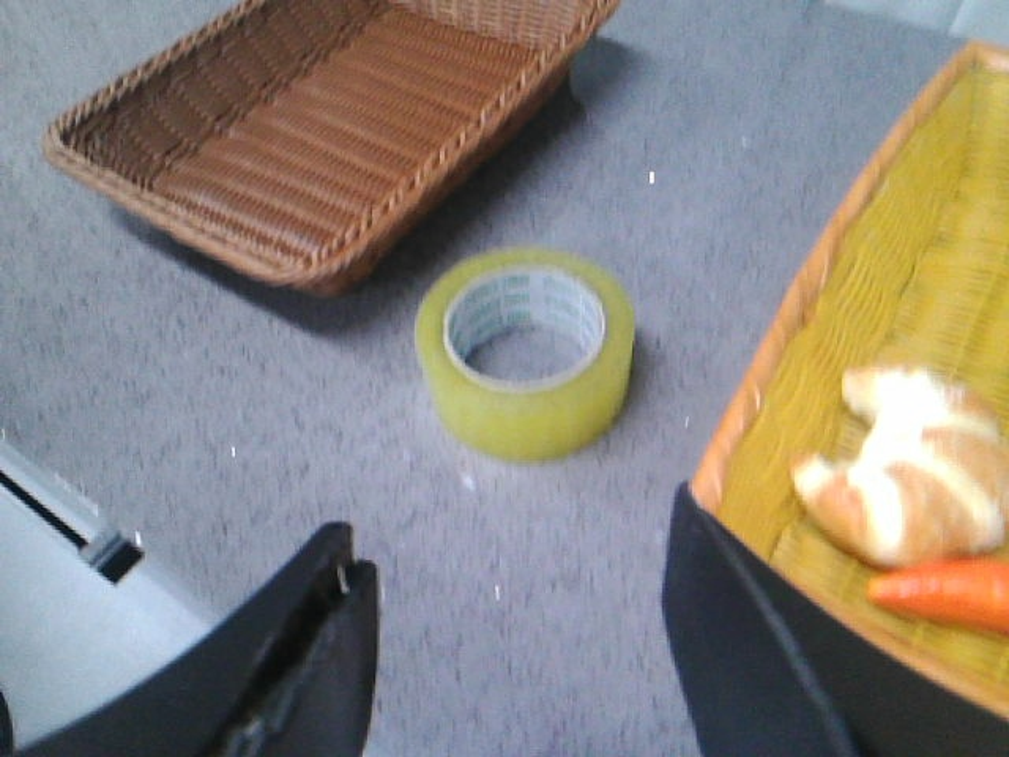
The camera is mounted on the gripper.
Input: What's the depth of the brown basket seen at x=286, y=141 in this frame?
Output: About 0.550 meters.
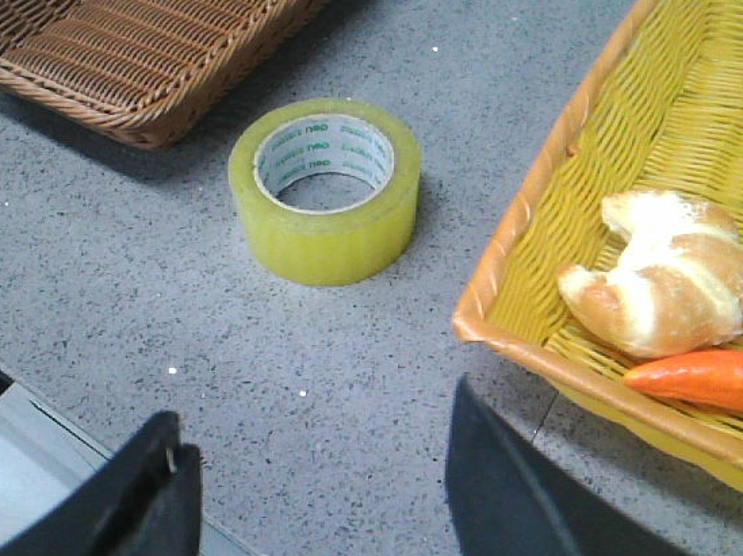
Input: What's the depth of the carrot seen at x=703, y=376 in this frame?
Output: About 0.300 meters.
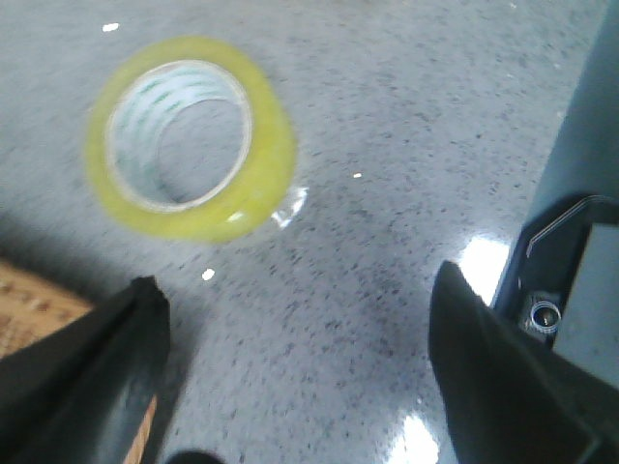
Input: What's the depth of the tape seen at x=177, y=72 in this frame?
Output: About 0.268 meters.
